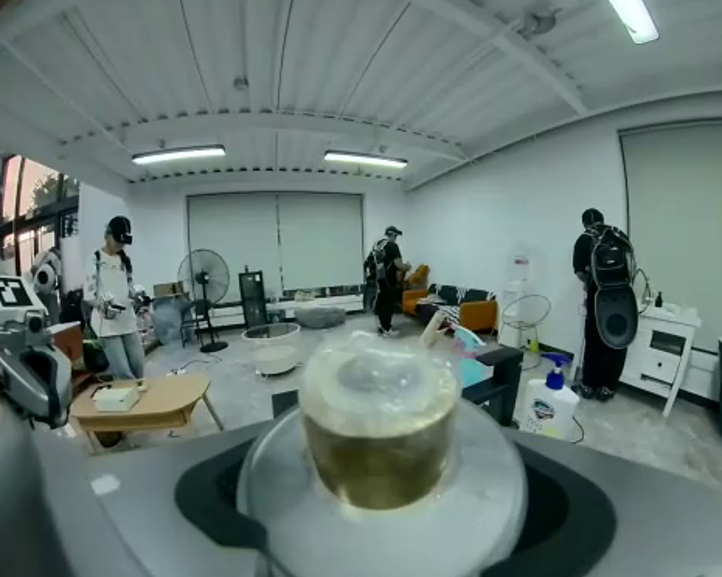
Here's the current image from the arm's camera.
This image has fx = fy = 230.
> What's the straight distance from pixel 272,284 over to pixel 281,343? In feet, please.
9 feet
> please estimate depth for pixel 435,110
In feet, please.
8 feet
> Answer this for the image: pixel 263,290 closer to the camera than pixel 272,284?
yes
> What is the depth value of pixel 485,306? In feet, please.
10 feet
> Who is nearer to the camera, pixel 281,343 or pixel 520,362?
pixel 520,362
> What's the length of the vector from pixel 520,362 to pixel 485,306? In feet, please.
10 feet
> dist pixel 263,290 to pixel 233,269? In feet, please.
3 feet
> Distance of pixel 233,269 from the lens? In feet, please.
15 feet
